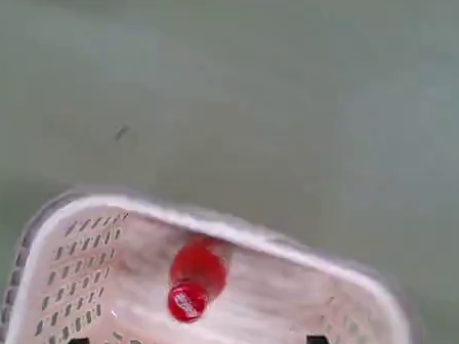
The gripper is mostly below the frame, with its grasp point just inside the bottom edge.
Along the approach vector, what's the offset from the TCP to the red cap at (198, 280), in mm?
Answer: Something like 201 mm.
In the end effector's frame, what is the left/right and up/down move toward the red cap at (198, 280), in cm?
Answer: It's 1.5 cm left and 3.9 cm down in the gripper's frame.
